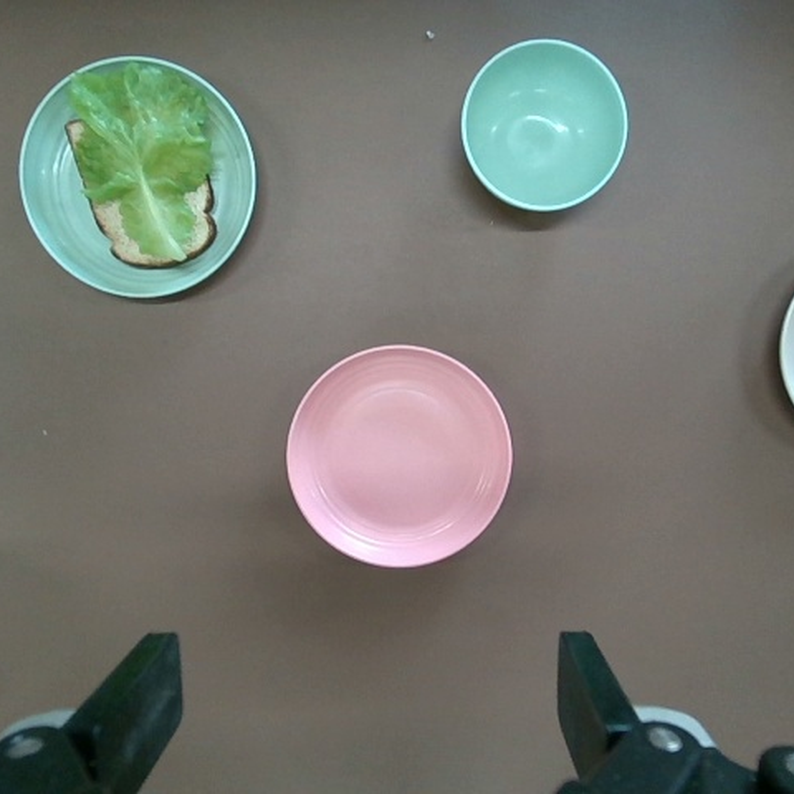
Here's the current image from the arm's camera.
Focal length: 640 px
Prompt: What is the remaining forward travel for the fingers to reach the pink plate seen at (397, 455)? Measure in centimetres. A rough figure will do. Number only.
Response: 42

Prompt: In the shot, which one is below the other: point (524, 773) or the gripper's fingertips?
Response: point (524, 773)

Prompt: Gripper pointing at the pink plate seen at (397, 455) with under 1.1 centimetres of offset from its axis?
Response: no

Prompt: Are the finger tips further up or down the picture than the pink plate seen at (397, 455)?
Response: down

